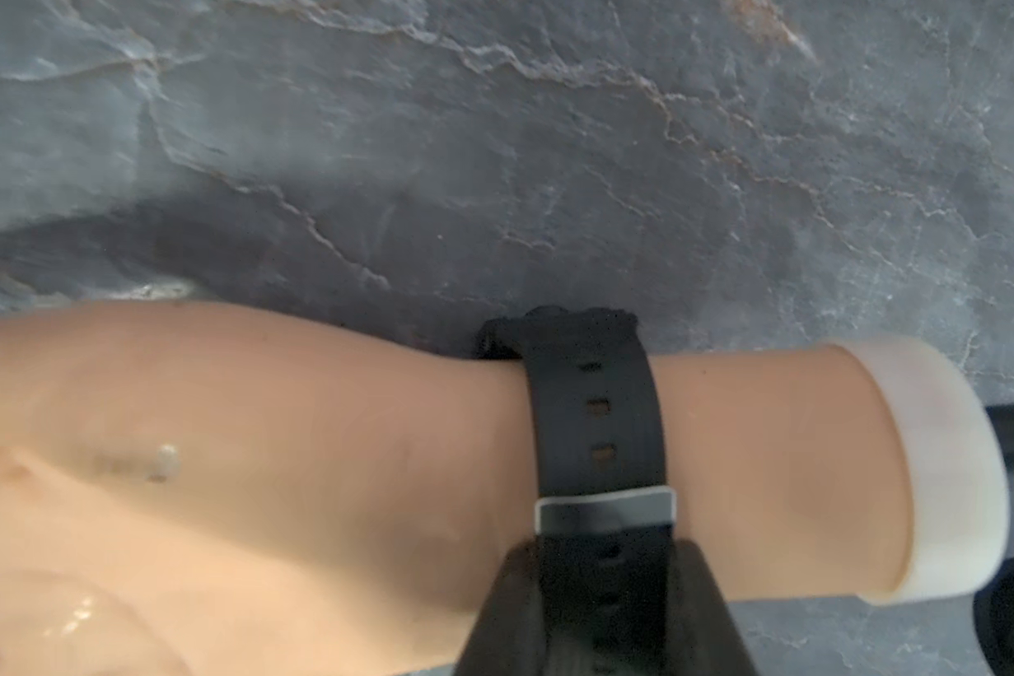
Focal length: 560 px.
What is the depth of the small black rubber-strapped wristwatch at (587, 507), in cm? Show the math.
Physical size ≈ 2.0 cm
Edge pixels: (536, 517), (672, 491)
Size in the image = √((672 - 536)² + (517 - 491)²) = 138 px
Distance = focal length · physical size / size in the image = 560 · 2.0 / 138 = 8.1 cm
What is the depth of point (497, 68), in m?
0.12
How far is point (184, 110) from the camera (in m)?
0.10
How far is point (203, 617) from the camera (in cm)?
8.6
